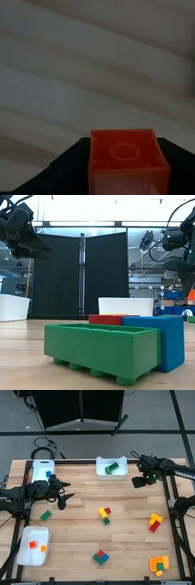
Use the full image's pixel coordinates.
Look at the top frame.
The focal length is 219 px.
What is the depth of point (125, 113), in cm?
18.7
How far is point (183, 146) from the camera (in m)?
0.187
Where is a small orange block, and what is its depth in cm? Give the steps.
Location: (122, 165)
Edges: (88, 169), (169, 169)
Size in pixels = 169 − 88 = 81 px
Actual size ≈ 3.1 cm
Depth = focal length × actual size / size in pixels = 219 × 3.1 / 81 = 8.4 cm
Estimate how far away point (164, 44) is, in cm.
17.5
